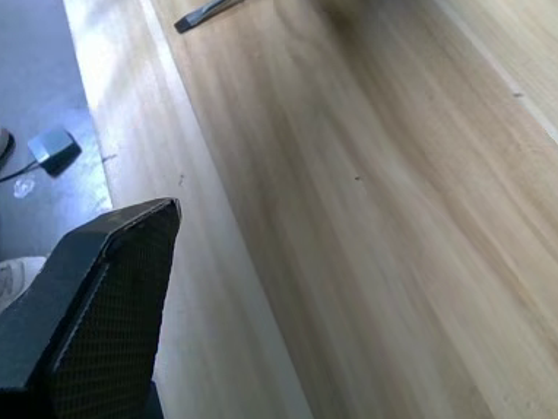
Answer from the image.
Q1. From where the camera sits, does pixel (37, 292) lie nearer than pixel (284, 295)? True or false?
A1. True.

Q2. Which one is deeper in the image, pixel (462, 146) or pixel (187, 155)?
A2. Pixel (187, 155).

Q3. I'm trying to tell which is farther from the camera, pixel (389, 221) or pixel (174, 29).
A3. Pixel (174, 29).

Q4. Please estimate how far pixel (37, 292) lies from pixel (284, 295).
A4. 7.1 inches.

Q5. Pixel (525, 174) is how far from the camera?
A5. 9.2 inches.

